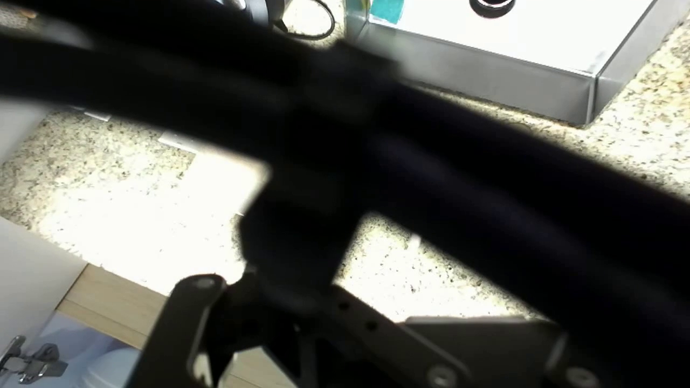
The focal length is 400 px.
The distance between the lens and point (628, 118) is 73.3 centimeters.
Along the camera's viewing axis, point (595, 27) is 75.7 centimeters out.
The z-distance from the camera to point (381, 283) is 91.0 centimeters.
